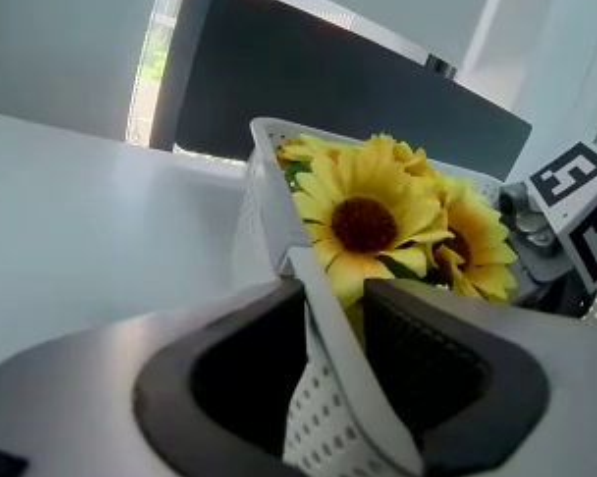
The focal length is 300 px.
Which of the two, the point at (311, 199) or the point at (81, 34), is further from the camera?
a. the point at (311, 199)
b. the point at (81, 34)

b

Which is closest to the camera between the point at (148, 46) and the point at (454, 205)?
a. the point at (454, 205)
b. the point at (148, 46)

a

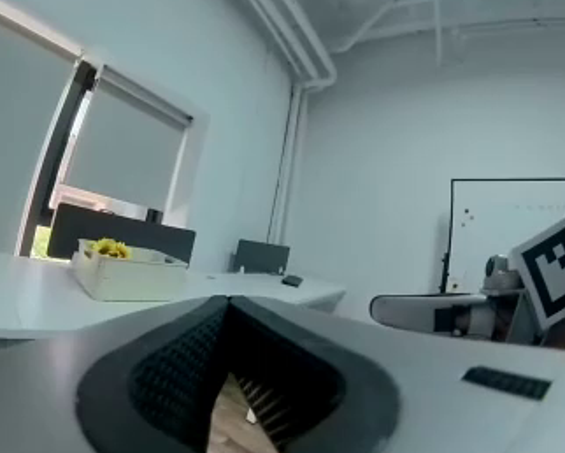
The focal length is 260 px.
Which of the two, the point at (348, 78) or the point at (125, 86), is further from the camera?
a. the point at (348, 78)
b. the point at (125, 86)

a

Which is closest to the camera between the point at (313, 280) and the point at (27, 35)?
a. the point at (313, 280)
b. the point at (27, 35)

b

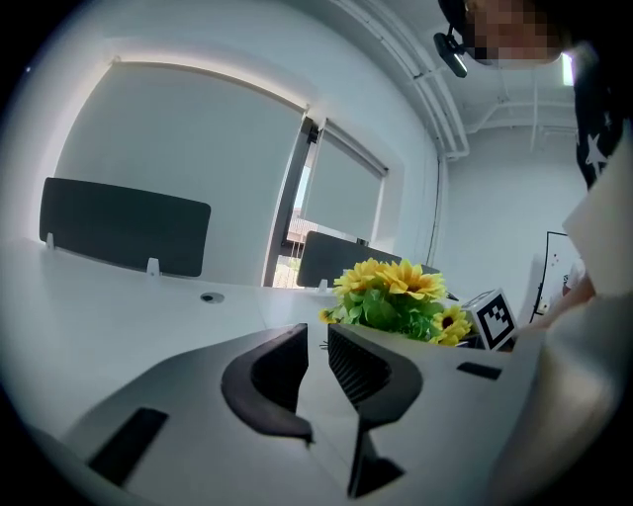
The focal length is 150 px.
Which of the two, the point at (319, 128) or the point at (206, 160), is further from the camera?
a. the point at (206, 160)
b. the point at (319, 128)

b

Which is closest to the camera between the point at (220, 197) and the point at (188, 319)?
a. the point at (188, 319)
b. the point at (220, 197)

a

